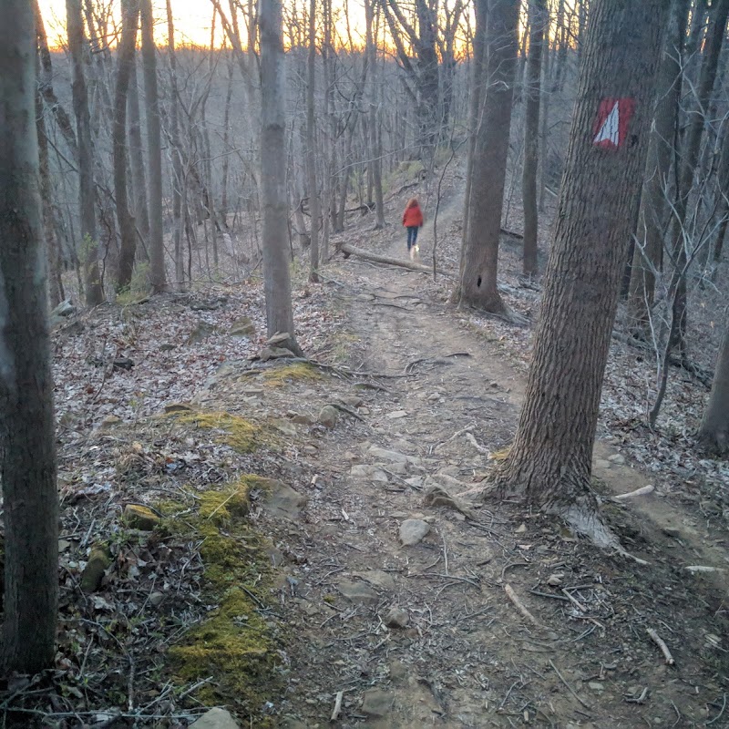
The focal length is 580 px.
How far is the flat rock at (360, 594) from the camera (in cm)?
398.0
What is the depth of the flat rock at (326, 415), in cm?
668.8
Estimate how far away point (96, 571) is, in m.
3.188
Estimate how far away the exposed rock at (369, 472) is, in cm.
569.9
